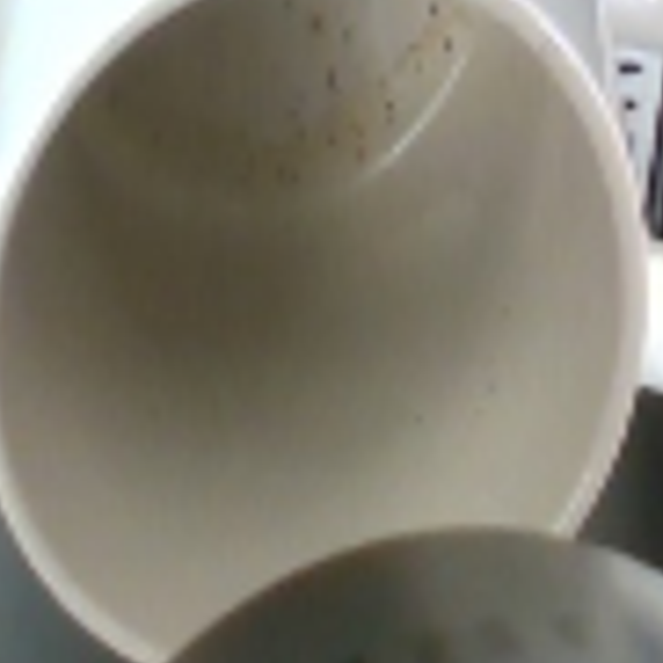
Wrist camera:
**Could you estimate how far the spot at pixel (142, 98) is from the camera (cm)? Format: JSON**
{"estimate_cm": 32.5}

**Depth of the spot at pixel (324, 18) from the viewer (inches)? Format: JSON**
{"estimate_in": 12.8}

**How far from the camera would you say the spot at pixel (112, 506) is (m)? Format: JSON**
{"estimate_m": 0.281}

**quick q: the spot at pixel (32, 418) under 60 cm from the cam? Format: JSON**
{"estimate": true}

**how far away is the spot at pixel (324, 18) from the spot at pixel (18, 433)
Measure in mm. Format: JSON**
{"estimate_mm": 92}

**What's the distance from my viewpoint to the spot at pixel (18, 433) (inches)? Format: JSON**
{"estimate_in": 10.2}

